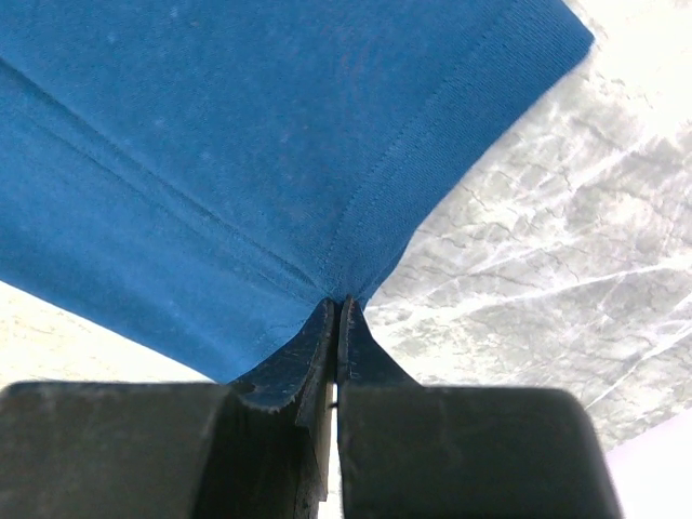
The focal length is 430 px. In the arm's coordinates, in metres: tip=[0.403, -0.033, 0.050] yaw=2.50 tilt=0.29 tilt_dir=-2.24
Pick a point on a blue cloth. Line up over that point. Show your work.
Blue cloth: pixel (220, 164)
Where the gripper would land: (341, 263)
Gap right in the picture ≈ -0.043 m
Gap up in the picture ≈ 0.041 m
Picture right, in the arm's axes = (cos(yaw), sin(yaw)) = (cos(2.50), sin(2.50)) = (-0.801, 0.598)
Picture up, in the arm's axes = (-sin(yaw), cos(yaw)) = (-0.598, -0.801)
Move = gap right · picture right + gap up · picture up = -0.043 · (-0.801, 0.598) + 0.041 · (-0.598, -0.801) = (0.010, -0.059) m
Goal = tip + move = (0.403, -0.033) + (0.010, -0.059) = (0.413, -0.092) m
Length of the move = √(0.010² + (-0.059)²) = 0.060 m
Already lined up (within 0.02 m)? 0.060 ≥ 0.02, so no
